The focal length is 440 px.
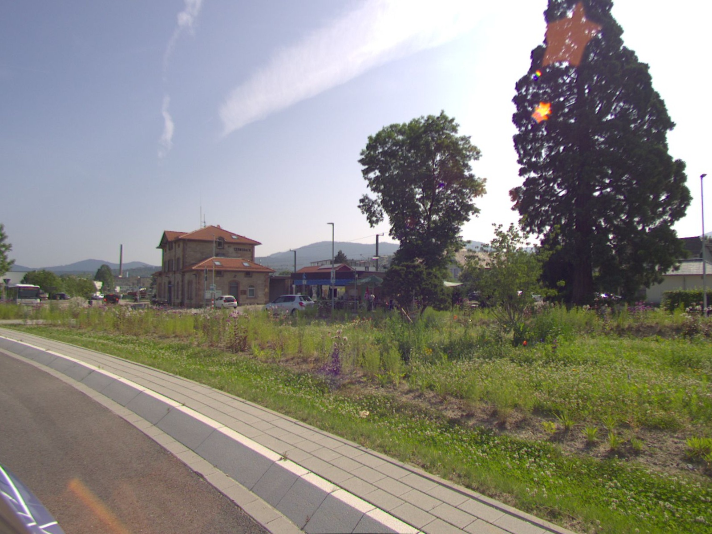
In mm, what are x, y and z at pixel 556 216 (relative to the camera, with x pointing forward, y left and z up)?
(33354, -15186, 3729)

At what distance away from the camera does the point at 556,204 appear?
34.4 meters

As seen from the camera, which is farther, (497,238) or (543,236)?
(543,236)

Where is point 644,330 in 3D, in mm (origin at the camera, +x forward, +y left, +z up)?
(13135, -8643, -1862)

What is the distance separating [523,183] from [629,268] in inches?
439

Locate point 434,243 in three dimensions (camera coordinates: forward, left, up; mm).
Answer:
(33772, -6010, 1782)

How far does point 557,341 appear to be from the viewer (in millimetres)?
7668

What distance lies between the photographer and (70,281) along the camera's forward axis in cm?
3272

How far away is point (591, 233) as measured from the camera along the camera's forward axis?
119 ft

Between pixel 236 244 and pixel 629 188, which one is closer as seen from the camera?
pixel 629 188

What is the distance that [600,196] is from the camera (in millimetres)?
33052

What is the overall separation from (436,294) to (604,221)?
24.7 m

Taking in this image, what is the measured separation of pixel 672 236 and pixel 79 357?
120 ft

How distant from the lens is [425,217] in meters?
37.5

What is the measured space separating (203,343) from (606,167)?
1228 inches

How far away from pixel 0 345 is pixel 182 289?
4884cm

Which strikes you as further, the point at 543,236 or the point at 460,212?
the point at 543,236

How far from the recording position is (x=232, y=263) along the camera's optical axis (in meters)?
57.3

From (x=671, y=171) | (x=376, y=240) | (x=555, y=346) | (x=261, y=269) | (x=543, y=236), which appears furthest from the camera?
(x=376, y=240)

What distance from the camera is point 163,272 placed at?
6760 centimetres

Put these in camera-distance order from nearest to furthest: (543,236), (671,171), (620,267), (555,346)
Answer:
(555,346), (671,171), (620,267), (543,236)

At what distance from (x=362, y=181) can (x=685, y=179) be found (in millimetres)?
24797

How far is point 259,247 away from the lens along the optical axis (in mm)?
62811
